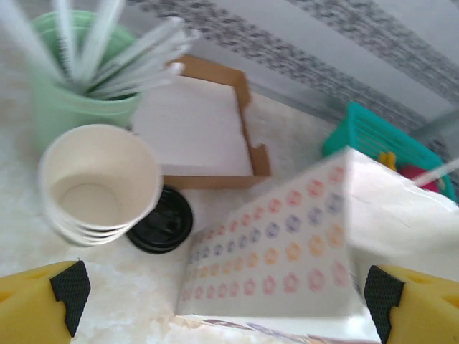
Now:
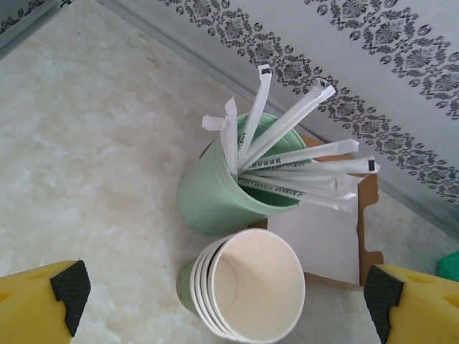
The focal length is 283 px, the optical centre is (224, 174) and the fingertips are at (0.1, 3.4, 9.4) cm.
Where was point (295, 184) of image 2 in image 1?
[133, 78]
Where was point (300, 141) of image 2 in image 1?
[131, 36]
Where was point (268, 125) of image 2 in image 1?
[89, 26]
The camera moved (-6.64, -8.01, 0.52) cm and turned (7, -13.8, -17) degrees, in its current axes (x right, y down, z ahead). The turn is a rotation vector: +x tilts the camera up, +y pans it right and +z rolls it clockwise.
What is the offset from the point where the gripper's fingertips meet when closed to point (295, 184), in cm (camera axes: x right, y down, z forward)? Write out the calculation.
Same point in image 1: (133, 78)
Lens distortion: small
Without the rotation = (133, 78) rotated by (-7, 13.8, 17) degrees = (230, 107)
Disparity in y = 107 - 184 = -77 px
Pixels from centre = 107 - 174 = -67 px
Depth = (focal length * move down - pixels from centre * move ahead) / disparity = (283 * (-8.01) - (-67) * 0.52) / (-77) = (-2266.83 - (-34.84)) / (-77) = -2231.99 / (-77) = 29.0 cm
Right of the camera = (x - centre x) * depth / focal length = (295 - 224) * 29.0 / 283 = 7.3 cm
Down from the camera = (y - centre y) * depth / focal length = (184 - 174) * 29.0 / 283 = 1.0 cm
From the fingertips = (right, down, depth) - fingertips = (7.3, 1.0, 29.0) - (0.1, 3.4, 9.4) = (7.2, -2.4, 19.6) cm
Would the fingertips close on that exact spot? no
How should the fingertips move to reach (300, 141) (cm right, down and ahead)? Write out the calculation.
Same point in image 1: (131, 36)
Lens distortion: small
Without the rotation = (131, 36) rotated by (-7, 13.8, 17) degrees = (239, 70)
Disparity in y = 70 - 141 = -71 px
Pixels from centre = 70 - 174 = -104 px
Depth = (focal length * move down - pixels from centre * move ahead) / disparity = (283 * (-8.01) - (-104) * 0.52) / (-71) = (-2266.83 - (-54.08)) / (-71) = -2212.75 / (-71) = 31.2 cm
Right of the camera = (x - centre x) * depth / focal length = (300 - 224) * 31.2 / 283 = 8.4 cm
Down from the camera = (y - centre y) * depth / focal length = (141 - 174) * 31.2 / 283 = -3.6 cm
From the fingertips = (right, down, depth) - fingertips = (8.4, -3.6, 31.2) - (0.1, 3.4, 9.4) = (8.3, -7.0, 21.8) cm
Would the fingertips close on that exact spot? no
